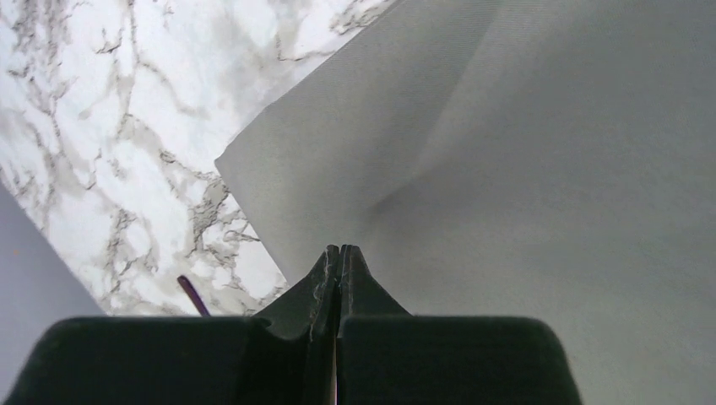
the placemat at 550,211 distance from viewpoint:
6 inches
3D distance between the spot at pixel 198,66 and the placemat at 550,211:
7 inches
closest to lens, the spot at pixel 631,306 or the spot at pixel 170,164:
the spot at pixel 631,306
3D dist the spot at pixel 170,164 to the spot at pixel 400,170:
6 inches
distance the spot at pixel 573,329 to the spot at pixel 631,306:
1 inch
